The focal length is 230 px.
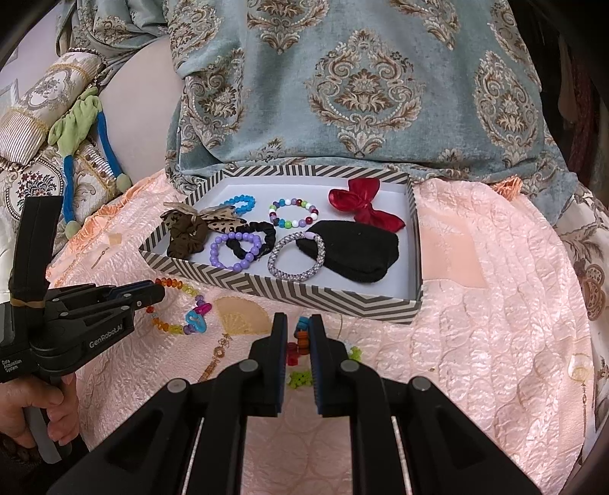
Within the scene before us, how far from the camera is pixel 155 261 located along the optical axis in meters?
0.259

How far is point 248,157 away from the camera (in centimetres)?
43.6

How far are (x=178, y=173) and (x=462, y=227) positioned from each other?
23.18 inches

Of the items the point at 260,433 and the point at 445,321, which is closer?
the point at 260,433

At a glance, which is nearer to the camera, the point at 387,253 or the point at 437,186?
the point at 387,253

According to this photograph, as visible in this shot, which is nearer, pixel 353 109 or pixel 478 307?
pixel 478 307

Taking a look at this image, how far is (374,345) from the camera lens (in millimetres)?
171

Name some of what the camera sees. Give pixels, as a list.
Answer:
- rainbow bracelet [303, 331]

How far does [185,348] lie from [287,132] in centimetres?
39.7

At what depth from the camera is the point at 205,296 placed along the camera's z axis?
23.6 cm

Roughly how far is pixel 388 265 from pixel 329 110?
31.4 centimetres

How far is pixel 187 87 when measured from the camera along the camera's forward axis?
0.366 meters

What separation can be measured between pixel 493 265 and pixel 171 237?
430 mm

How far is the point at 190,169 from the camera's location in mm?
483

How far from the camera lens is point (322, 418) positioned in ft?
0.434

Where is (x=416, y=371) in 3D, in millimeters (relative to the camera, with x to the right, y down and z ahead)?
(94, 85, 147)

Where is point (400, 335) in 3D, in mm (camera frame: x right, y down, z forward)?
(89, 63, 173)

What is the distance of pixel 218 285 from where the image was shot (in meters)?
0.238
